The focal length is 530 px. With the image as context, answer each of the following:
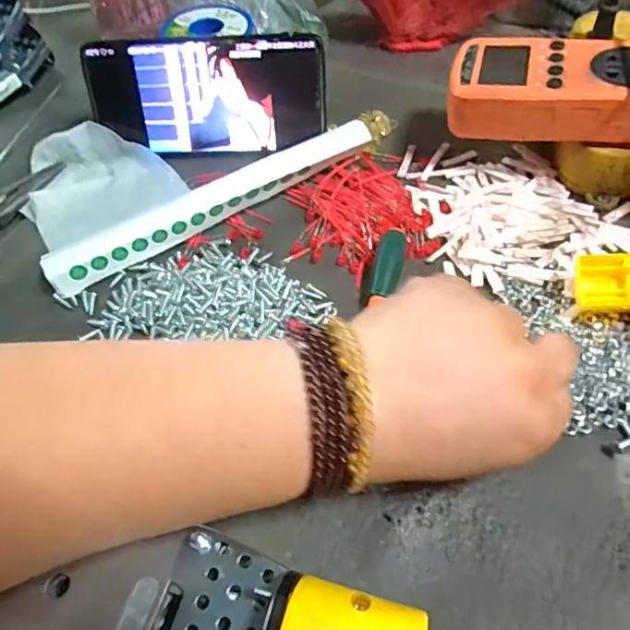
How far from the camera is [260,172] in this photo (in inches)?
13.73

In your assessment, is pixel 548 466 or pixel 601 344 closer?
pixel 548 466

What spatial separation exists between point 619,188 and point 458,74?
0.411 feet

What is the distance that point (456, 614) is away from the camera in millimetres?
215

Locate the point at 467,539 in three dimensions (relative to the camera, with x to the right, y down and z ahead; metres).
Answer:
(0.067, 0.099, 0.233)

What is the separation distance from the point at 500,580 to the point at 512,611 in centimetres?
1.2

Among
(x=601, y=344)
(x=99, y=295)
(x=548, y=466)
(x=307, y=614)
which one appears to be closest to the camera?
(x=307, y=614)

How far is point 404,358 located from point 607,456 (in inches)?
5.17

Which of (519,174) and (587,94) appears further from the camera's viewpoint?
(519,174)

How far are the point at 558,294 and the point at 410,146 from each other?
157mm

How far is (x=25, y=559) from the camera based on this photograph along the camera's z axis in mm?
163

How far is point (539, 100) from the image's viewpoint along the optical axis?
1.018ft

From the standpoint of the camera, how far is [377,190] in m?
0.35

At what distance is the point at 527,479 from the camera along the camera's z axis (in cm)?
24.5

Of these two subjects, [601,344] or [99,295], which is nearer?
[601,344]

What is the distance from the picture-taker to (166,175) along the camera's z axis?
14.87 inches

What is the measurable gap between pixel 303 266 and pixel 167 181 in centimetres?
12.4

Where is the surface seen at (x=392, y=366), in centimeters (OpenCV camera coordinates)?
(2.8, 1.9, 19.2)

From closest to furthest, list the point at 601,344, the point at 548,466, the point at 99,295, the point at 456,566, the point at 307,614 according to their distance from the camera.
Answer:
the point at 307,614, the point at 456,566, the point at 548,466, the point at 601,344, the point at 99,295

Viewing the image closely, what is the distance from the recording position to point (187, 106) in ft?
1.24

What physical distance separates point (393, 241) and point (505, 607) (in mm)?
192

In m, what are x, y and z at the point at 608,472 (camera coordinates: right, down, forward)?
(0.136, 0.073, 0.245)

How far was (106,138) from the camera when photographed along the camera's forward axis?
38.8 centimetres
